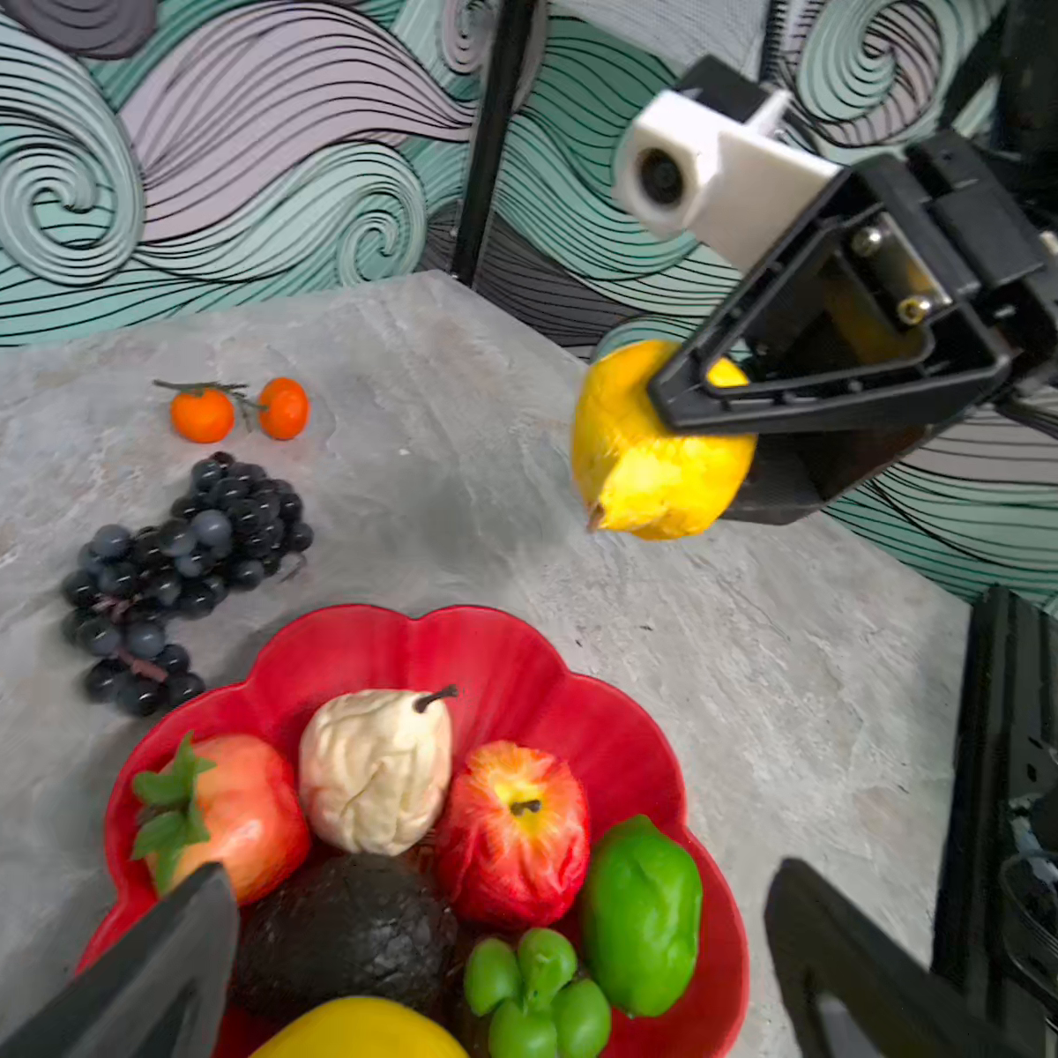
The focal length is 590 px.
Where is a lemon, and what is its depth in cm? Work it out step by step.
Pixel: (656, 479)
Endpoints: (574, 424), (751, 458)
Span in the image = sqrt((751 - 574)^2 + (458 - 424)^2) = 180 px
Actual span ≈ 4.9 cm
Depth = focal length * actual span / span in the image = 590 * 4.9 / 180 = 16.1 cm
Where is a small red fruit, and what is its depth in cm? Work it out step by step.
Pixel: (515, 821)
Endpoints: (443, 817), (587, 859)
Span in the image = sqrt((587 - 443)^2 + (859 - 817)^2) = 150 px
Actual span ≈ 6.1 cm
Depth = focal length * actual span / span in the image = 590 * 6.1 / 150 = 24.0 cm
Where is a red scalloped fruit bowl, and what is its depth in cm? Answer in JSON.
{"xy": [350, 648], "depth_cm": 31.0}
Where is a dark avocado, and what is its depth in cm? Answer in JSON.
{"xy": [356, 931], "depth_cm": 20.9}
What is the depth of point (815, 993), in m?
0.08
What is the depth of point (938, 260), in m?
0.14
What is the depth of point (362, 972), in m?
0.20
